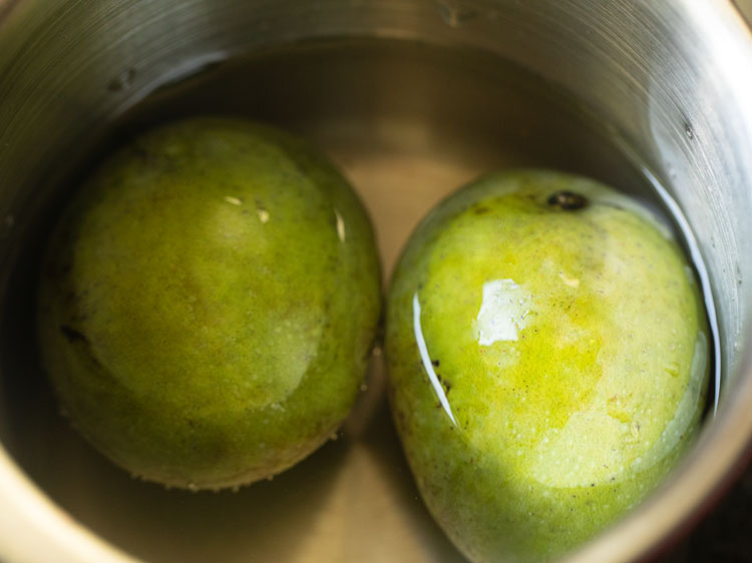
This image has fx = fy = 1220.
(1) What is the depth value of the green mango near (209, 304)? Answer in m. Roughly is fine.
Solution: Around 0.27 metres.
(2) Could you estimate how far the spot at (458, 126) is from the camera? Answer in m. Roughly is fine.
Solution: Around 0.35 metres.
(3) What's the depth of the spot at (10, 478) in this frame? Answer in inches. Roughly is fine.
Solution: Around 8 inches.
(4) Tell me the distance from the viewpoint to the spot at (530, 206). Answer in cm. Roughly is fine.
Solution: Around 28 centimetres.
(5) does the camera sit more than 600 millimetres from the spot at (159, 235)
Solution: No.
